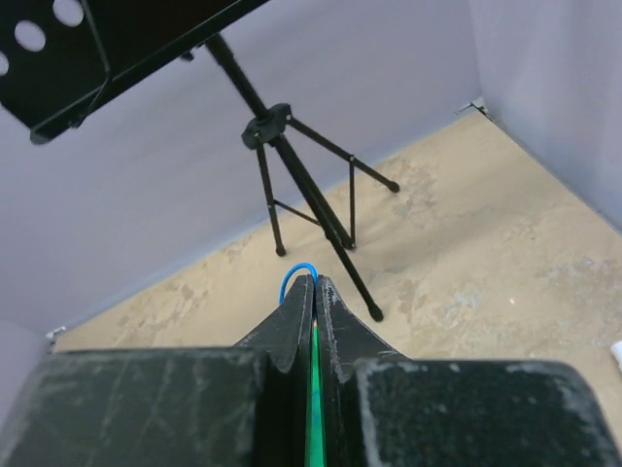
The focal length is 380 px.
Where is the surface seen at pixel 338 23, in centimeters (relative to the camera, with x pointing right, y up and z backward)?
(3.3, 35.9, -63.3)

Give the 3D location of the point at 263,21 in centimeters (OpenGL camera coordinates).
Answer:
(-8.8, 34.8, -60.7)

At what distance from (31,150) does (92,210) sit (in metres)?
0.151

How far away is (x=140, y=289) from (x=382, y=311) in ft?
1.982

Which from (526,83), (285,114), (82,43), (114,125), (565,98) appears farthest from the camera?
(114,125)

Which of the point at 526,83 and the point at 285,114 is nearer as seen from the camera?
the point at 285,114

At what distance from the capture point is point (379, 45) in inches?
26.38

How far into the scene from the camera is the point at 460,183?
2.192 ft

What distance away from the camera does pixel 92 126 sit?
663mm

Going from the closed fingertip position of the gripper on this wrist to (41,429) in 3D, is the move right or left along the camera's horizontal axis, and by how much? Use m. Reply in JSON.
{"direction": "left", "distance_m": 0.020}

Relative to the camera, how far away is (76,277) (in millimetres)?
870

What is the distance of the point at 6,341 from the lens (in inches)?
34.85

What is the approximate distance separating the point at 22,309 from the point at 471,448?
113.5 centimetres

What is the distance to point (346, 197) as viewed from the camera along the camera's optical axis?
779mm

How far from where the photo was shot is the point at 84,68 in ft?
1.156

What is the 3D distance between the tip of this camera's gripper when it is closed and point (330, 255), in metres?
0.553

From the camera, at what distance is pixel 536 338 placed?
475 millimetres

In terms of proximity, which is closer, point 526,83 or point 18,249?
point 526,83

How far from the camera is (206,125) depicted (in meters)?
0.706

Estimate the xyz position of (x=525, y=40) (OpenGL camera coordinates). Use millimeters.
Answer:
(300, 289, -549)

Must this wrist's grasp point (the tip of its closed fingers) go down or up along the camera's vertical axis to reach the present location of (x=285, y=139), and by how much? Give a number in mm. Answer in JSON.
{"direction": "up", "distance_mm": 142}

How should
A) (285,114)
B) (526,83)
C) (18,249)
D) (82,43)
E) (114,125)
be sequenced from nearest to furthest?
1. (82,43)
2. (285,114)
3. (526,83)
4. (114,125)
5. (18,249)

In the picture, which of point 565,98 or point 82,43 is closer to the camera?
point 82,43

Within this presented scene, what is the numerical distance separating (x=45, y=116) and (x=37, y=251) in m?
0.558

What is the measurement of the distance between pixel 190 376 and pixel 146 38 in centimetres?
39.5

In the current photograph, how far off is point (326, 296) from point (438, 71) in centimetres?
73.1

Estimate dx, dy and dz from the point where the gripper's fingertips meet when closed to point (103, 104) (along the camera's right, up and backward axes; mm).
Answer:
(-202, 145, -208)
